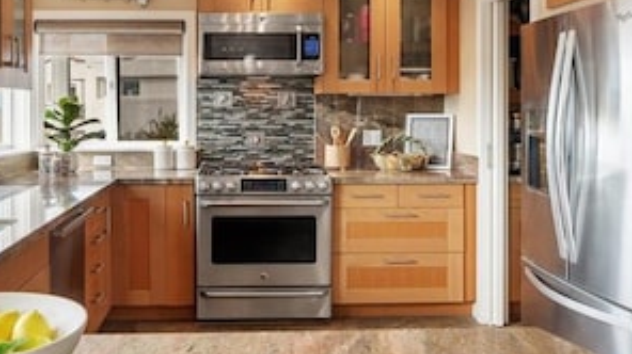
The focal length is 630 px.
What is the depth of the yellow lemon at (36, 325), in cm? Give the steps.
Opposite edges: (12, 333), (55, 333)
True size ~ 5.9 cm
Size in pixels = 55 - 12 = 43 px
Depth = focal length * true size / size in pixels = 630 * 5.9 / 43 = 86.4 cm
